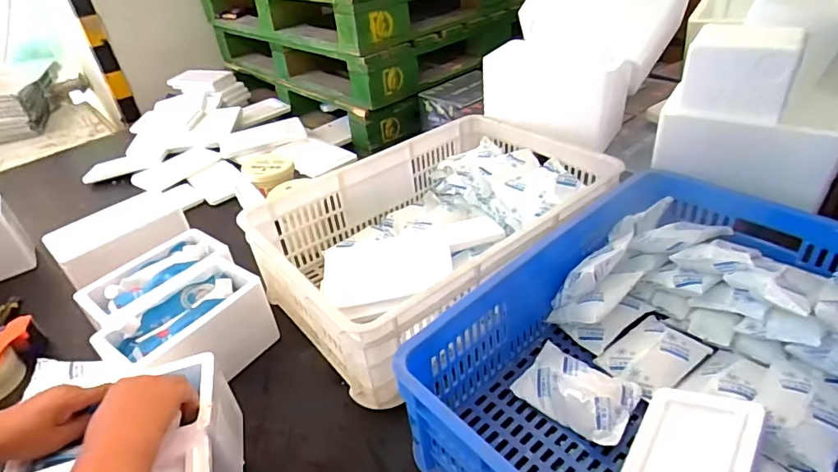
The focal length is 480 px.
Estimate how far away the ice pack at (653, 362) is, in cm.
69.7
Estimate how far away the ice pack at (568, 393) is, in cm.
66.4
